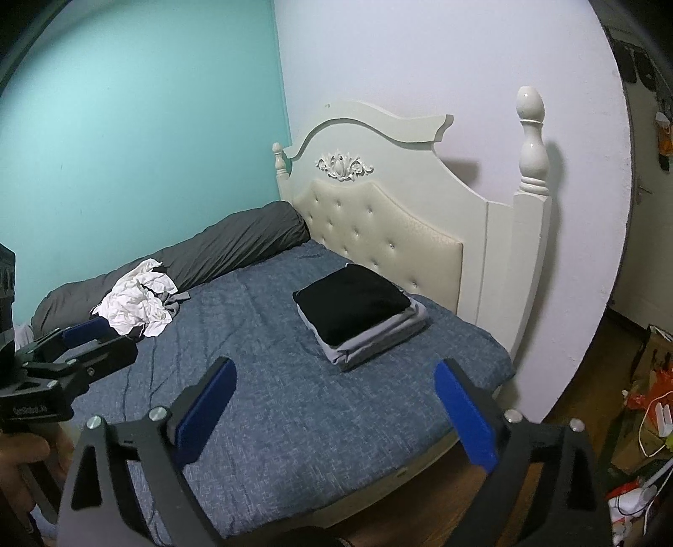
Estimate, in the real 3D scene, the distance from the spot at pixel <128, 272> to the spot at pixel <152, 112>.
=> about 90.4cm
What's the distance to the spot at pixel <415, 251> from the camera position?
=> about 69.2cm
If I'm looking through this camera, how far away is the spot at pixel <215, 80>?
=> about 100.2cm
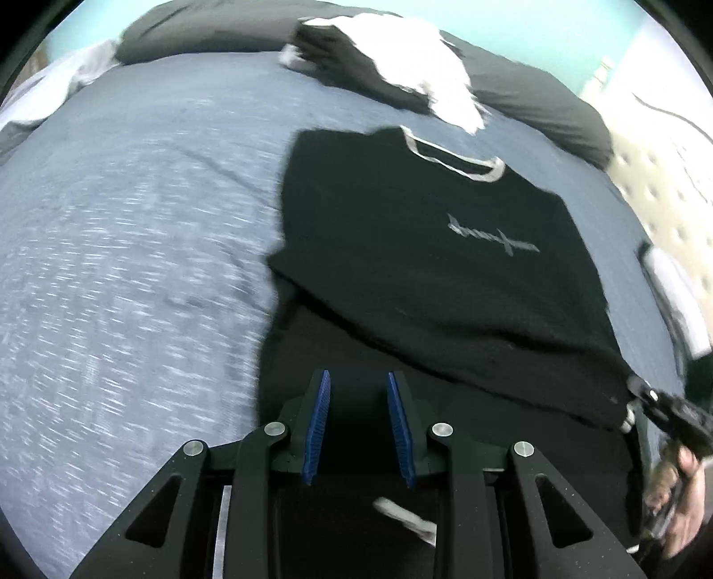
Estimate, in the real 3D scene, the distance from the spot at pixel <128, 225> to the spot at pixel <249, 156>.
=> about 13.8cm
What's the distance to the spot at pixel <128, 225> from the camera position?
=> about 16.5cm
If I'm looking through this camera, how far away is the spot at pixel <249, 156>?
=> about 23.5cm
